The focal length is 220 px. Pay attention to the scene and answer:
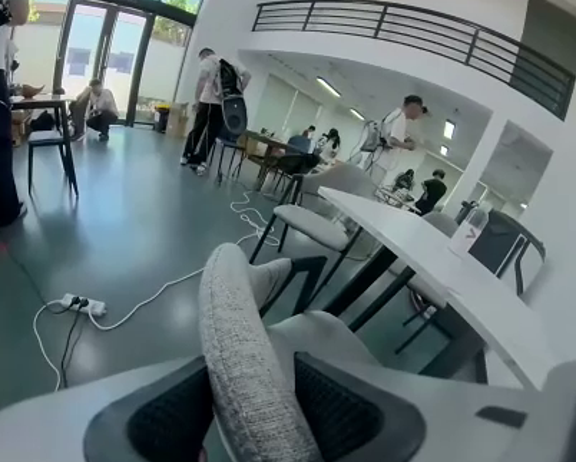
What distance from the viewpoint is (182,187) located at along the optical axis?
6.520ft

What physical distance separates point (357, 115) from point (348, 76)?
4.021 feet

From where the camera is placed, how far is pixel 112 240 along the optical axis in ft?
3.328

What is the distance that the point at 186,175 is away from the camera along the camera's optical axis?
91.10 inches

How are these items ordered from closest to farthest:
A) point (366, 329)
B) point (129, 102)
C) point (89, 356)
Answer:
point (89, 356) → point (366, 329) → point (129, 102)

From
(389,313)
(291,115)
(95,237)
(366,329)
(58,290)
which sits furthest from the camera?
(291,115)

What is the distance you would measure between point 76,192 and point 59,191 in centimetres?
20.5

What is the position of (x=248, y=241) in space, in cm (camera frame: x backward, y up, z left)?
(-159.4, -8.0, 29.3)

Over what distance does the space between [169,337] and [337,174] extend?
127.3 cm

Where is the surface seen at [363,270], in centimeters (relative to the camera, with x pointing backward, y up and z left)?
(-62.1, -11.3, -22.1)

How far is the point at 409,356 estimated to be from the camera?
1218mm

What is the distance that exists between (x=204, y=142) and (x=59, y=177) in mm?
1689

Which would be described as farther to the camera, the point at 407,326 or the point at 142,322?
the point at 407,326

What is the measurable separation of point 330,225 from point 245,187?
5.422 ft

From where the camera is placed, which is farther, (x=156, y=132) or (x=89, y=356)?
(x=156, y=132)

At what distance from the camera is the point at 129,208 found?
4.389 ft

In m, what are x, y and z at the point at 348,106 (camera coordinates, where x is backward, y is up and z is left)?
(-5.052, 3.084, -1.586)

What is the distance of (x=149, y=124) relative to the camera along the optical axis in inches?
156.32

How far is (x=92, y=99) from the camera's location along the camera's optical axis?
224.7 centimetres

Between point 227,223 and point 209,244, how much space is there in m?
0.373

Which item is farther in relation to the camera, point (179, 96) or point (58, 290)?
point (179, 96)

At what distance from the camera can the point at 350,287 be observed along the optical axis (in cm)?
64.9

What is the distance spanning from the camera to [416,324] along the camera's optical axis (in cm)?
154.8
